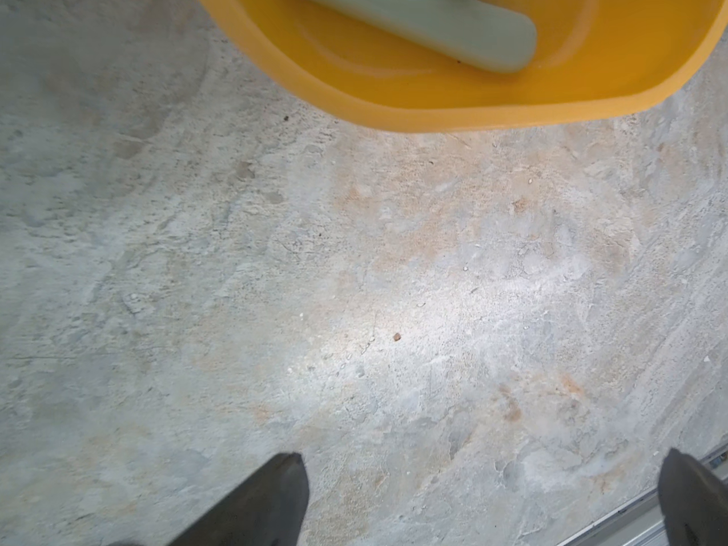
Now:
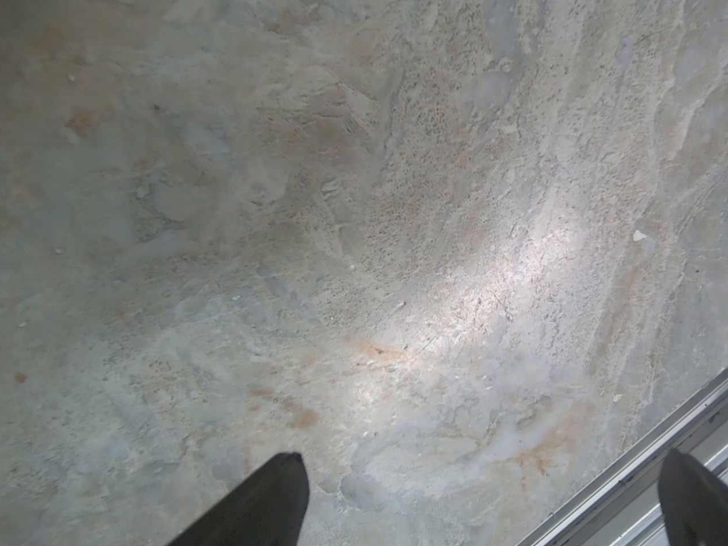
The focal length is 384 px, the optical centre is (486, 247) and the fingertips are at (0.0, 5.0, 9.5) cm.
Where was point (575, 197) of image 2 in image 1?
[692, 328]
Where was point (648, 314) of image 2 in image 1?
[691, 406]
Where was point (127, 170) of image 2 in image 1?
[523, 237]
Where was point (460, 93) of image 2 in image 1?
[674, 255]
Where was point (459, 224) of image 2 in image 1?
[640, 323]
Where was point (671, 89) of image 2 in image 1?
out of view
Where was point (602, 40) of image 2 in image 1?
out of view
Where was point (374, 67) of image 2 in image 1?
[649, 228]
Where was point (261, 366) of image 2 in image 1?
[513, 374]
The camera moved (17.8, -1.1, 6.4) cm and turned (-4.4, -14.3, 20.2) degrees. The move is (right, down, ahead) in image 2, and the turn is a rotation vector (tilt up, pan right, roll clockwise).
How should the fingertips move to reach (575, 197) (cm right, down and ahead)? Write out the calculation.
In image 1: (692, 328)
Lens distortion: small
Corrected for the turn = (692, 328) rotated by (4.4, 14.3, -20.2) degrees = (849, 202)
Parallax in x = 849 - 575 = 274 px
Pixels from centre = 849 - 486 = 363 px
Depth = (focal length * move right - pixels from centre * move ahead) / parallax = (384 * 17.8 - 363 * 6.4) / 274 = (6835.2 - 2323.2) / 274 = 4512 / 274 = 16.5 cm
Right of the camera ~ 3.8 cm
Down from the camera ~ -2.0 cm
From the fingertips = (right, down, depth) - fingertips = (3.8, -2.0, 16.5) - (0.0, 5.0, 9.5) = (3.8, -7.0, 7.0) cm
Between the fingers? no
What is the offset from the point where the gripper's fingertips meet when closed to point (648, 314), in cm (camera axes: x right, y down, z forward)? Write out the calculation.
In image 1: (691, 406)
Lens distortion: small
Corrected for the turn = (691, 406) rotated by (4.4, 14.3, -20.2) degrees = (877, 289)
Parallax in x = 877 - 648 = 229 px
Pixels from centre = 877 - 486 = 391 px
Depth = (focal length * move right - pixels from centre * move ahead) / parallax = (384 * 17.8 - 391 * 6.4) / 229 = (6835.2 - 2502.4) / 229 = 4332.8 / 229 = 18.9 cm
Right of the camera ~ 8.0 cm
Down from the camera ~ 3.1 cm
From the fingertips = (right, down, depth) - fingertips = (8.0, 3.1, 18.9) - (0.0, 5.0, 9.5) = (8.0, -1.9, 9.4) cm
Between the fingers? no
